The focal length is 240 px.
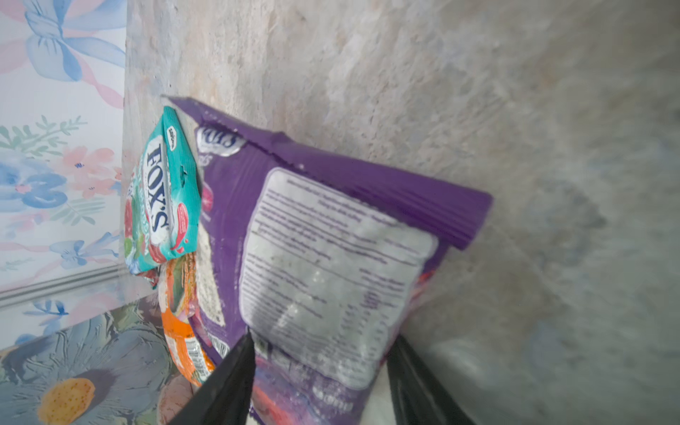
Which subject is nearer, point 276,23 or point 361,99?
point 361,99

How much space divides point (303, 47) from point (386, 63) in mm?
45

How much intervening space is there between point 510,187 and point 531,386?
0.05 m

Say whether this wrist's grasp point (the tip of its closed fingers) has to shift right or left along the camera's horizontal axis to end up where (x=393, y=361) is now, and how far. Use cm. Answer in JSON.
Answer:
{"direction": "right", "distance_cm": 2.9}

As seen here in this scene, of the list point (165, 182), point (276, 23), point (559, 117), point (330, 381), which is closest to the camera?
point (559, 117)

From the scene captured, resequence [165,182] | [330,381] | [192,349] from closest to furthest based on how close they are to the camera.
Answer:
[330,381] < [192,349] < [165,182]

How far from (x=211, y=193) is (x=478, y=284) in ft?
0.32

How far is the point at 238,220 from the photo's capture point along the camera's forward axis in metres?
0.09

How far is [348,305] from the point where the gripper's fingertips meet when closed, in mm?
35

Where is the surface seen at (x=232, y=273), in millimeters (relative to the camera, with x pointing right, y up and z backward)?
(-34, -22, -91)

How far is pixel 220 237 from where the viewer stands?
0.299ft

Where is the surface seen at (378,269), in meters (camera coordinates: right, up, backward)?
(0.016, -0.015, -0.067)

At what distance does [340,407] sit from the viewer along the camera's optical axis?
3.19 inches

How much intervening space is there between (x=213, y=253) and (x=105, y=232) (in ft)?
2.50

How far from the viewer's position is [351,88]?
0.313ft

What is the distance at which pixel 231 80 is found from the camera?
0.15 meters

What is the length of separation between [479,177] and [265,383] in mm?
103

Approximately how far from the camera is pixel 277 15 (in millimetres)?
119

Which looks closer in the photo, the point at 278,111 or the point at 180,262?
the point at 278,111

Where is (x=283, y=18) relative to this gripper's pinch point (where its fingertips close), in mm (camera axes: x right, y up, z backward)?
(-18, 139, -22)

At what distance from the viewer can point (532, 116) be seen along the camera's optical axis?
2.39 inches

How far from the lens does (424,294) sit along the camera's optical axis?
8.6 cm

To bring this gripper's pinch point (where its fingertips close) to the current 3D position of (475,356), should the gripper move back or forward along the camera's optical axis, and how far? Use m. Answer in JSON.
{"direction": "back", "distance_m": 0.017}

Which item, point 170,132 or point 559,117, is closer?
point 559,117

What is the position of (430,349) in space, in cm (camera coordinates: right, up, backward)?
(4.0, -4.7, -8.7)

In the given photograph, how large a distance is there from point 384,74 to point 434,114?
2.4cm

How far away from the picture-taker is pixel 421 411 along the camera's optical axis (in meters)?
0.07
